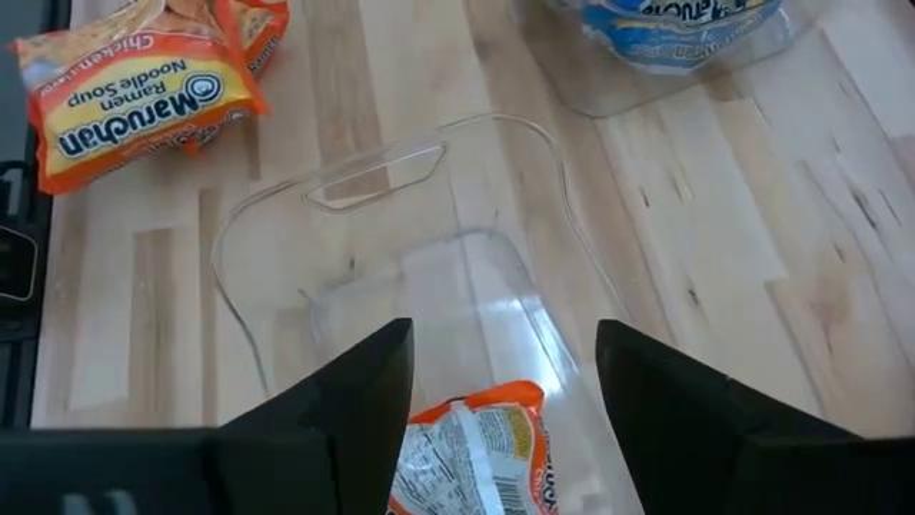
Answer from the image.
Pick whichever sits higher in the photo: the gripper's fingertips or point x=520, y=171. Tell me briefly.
In the photo, point x=520, y=171 appears higher than the gripper's fingertips.
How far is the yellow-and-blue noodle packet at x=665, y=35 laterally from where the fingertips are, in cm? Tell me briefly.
Just about 13.2 centimetres right.
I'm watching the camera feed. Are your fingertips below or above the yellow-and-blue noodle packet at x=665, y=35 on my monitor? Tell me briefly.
In the photo, the fingertips are below the yellow-and-blue noodle packet at x=665, y=35.
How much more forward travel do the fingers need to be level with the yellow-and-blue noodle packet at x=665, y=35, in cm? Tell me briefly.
26.8 centimetres forward.
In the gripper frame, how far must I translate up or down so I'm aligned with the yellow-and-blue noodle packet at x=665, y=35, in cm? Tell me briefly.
Moving 8.9 centimetres up aligns it.
